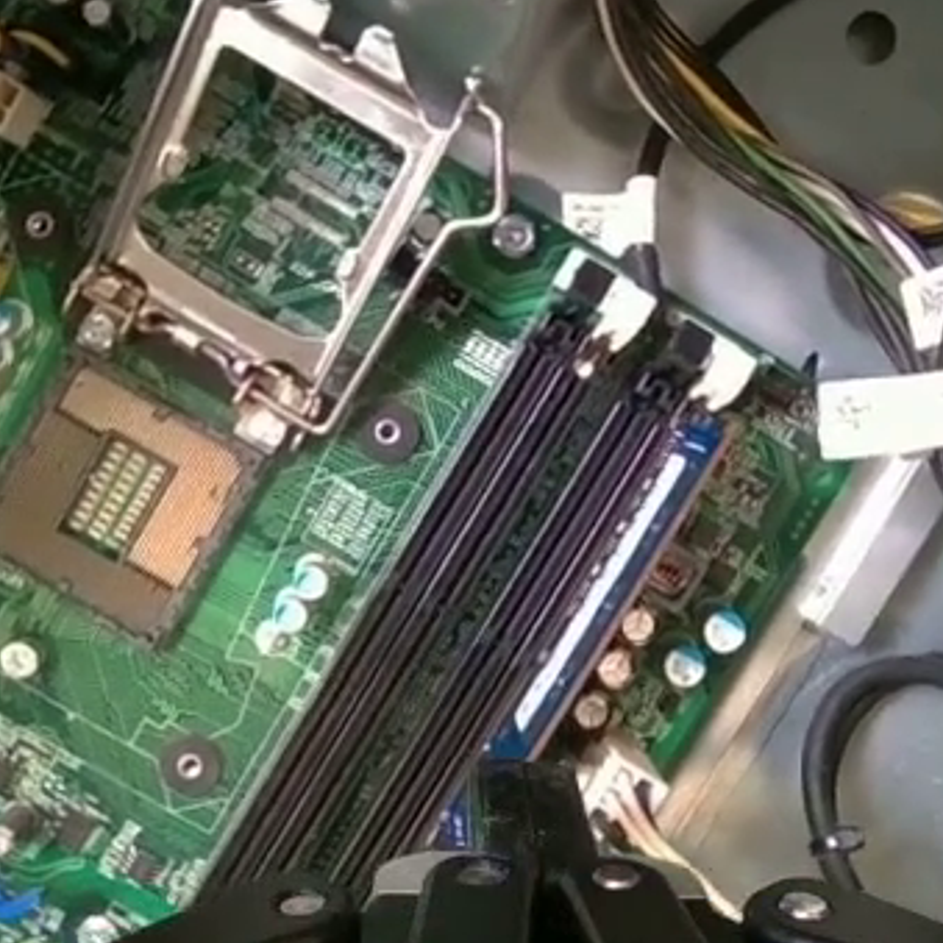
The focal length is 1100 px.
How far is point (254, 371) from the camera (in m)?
0.201
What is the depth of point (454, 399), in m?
0.208
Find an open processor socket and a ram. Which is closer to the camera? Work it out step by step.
Open processor socket: at (123, 490), depth: about 20.7 cm
Ram: at (632, 557), depth: about 18.5 cm
Compare the depths: 18.5 < 20.7
Closer: ram
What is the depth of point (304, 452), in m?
0.208
